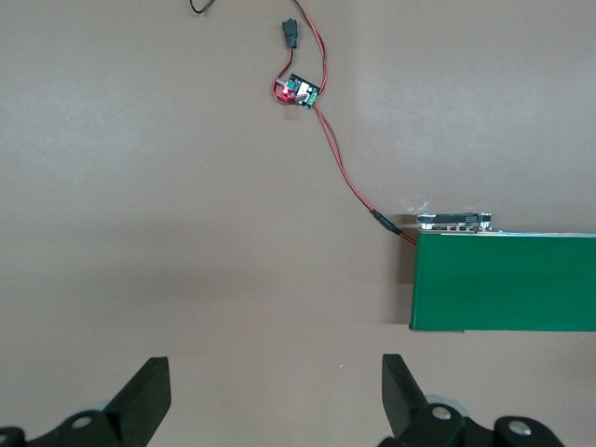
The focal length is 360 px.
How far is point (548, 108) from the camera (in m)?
0.557
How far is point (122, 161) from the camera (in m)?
0.568
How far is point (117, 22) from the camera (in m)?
0.533
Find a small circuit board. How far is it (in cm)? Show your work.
Location: (299, 88)
Edges: (285, 84), (315, 99)
Apparent size = √((315 - 285)² + (99 - 84)²) = 34 px
Real size ≈ 5.0 cm
Distance = focal length · real size / apparent size = 360 · 5.0 / 34 = 52.9 cm
